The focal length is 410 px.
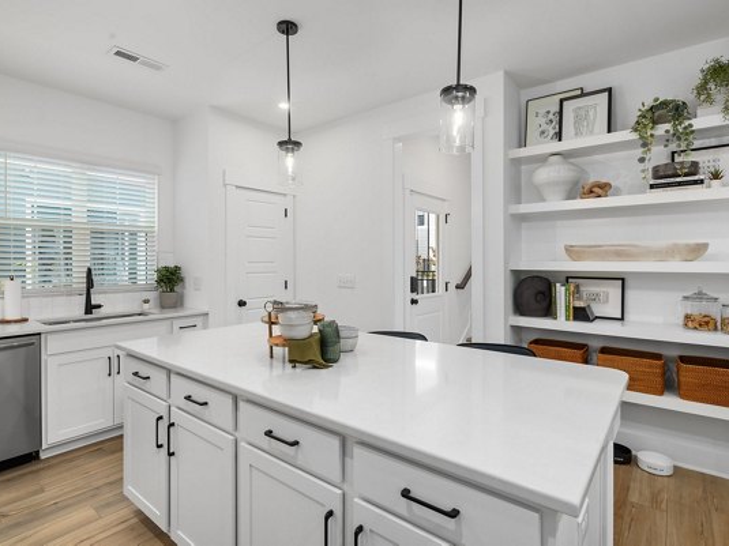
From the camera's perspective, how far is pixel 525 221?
130 inches

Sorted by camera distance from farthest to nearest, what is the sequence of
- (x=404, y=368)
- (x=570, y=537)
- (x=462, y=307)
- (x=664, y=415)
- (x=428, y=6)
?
(x=462, y=307) → (x=664, y=415) → (x=428, y=6) → (x=404, y=368) → (x=570, y=537)

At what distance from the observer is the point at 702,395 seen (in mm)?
2374

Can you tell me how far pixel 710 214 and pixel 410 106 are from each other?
91.0 inches

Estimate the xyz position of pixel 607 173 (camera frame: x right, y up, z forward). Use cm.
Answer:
(178, 73, 294)

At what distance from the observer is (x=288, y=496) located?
1291mm

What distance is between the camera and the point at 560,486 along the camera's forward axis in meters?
0.77

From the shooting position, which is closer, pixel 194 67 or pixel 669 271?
pixel 669 271

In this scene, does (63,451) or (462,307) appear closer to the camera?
(63,451)

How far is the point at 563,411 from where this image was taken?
1146 millimetres

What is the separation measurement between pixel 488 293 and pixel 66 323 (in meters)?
3.23

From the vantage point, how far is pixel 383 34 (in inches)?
101

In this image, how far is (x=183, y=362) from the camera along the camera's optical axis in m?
1.72

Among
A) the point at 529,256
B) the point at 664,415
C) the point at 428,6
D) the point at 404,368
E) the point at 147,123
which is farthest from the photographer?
the point at 147,123

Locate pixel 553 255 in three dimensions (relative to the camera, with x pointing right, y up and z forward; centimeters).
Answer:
(150, 14, 317)

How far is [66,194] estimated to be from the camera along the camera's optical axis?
3.44m

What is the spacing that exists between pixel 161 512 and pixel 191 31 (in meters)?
2.69

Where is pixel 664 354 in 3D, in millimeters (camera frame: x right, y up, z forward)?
(2064, -562, 2750)

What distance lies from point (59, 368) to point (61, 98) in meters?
2.19

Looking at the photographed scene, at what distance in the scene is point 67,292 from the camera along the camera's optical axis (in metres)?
3.43

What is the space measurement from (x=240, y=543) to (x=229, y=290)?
8.60 feet

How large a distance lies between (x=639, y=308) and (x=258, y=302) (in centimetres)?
326

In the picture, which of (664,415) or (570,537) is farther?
(664,415)
